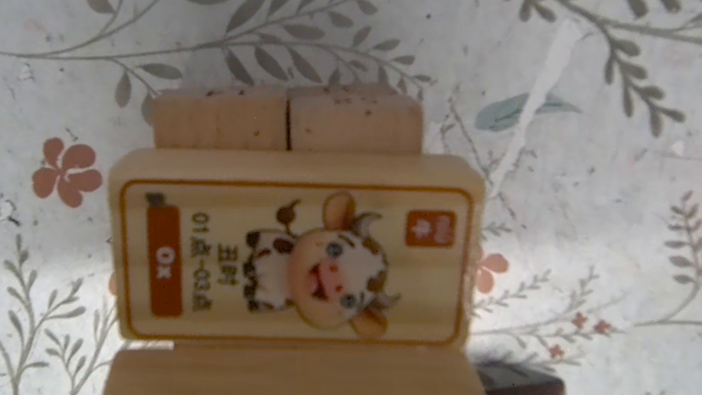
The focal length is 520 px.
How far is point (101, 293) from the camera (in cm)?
13.3
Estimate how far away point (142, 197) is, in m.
0.081
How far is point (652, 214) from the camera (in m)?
0.128
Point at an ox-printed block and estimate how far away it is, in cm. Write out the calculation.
Location: (266, 245)
Opposite edges: (113, 243), (473, 250)
Size in pixels = sqrt((473 - 113)^2 + (250 - 243)^2) = 360 px
Actual size: about 5.8 cm
Distance = focal length * actual size / size in pixels = 520 * 5.8 / 360 = 8.4 cm
